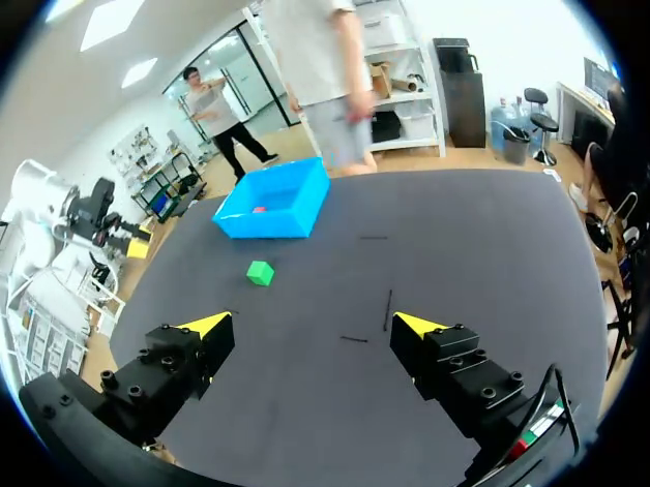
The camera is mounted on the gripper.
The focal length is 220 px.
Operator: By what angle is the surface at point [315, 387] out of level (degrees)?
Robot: approx. 0°
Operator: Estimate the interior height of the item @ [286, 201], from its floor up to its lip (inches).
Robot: approx. 3 inches
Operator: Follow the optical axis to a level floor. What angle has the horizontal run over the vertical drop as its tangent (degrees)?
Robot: approx. 45°
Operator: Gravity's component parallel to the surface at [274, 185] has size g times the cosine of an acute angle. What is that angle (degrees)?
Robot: approx. 6°
